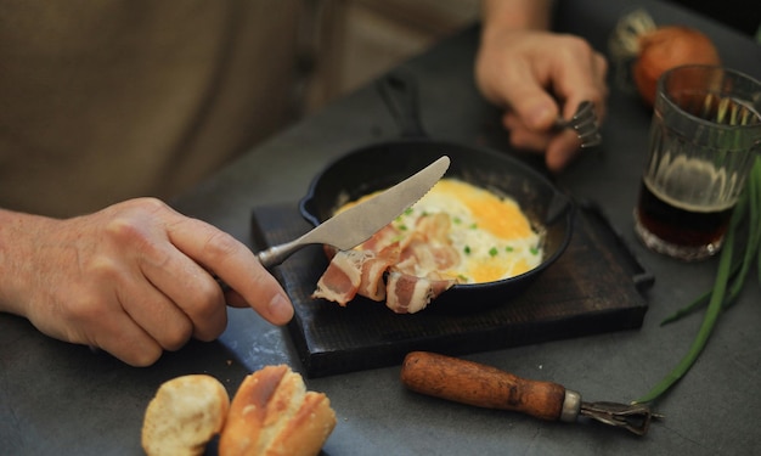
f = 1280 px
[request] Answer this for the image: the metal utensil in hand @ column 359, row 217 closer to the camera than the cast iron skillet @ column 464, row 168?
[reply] Yes
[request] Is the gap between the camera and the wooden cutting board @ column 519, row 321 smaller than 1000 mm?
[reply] Yes
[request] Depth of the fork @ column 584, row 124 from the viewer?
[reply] 933 mm
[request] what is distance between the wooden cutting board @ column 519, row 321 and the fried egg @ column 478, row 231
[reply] 91 mm
